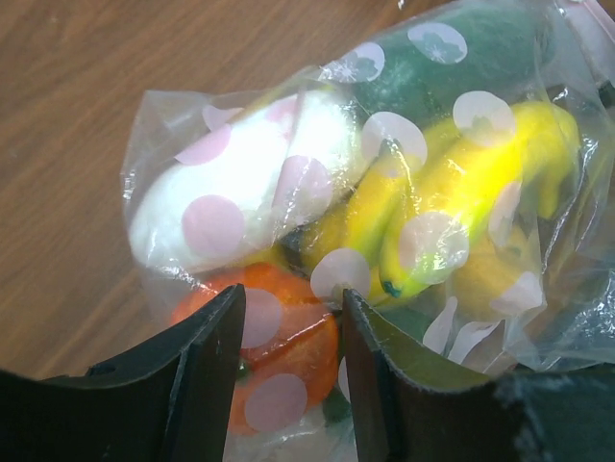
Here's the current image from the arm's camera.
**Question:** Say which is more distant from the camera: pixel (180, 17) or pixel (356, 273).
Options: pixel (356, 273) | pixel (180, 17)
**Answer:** pixel (180, 17)

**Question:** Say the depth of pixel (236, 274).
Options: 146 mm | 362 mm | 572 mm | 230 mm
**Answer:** 146 mm

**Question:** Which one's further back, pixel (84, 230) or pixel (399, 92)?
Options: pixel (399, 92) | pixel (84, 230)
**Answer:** pixel (84, 230)

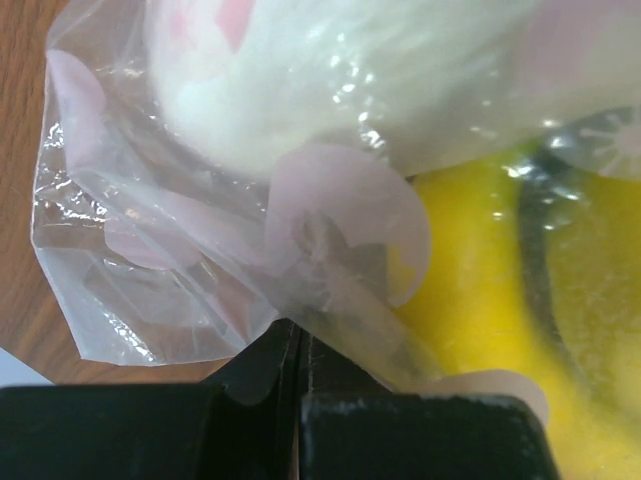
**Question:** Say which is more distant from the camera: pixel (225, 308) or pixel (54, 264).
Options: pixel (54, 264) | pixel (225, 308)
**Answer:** pixel (54, 264)

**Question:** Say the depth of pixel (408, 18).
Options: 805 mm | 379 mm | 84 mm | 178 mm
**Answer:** 84 mm

